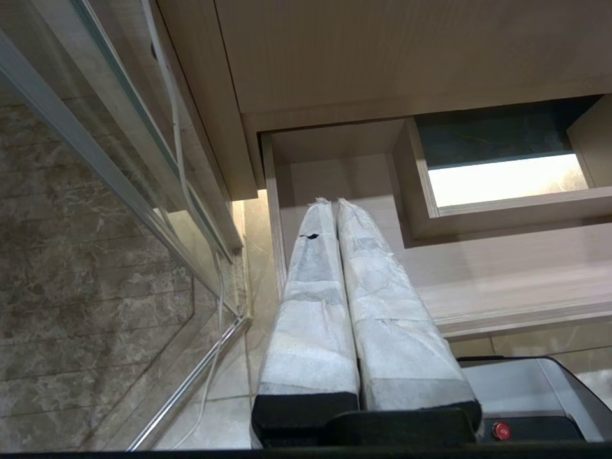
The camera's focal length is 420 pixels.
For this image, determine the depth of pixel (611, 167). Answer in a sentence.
It's roughly 791 millimeters from the lens.
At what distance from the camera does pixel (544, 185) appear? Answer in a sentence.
I'd estimate 869 millimeters.
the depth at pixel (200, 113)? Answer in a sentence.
It's about 585 millimeters away.
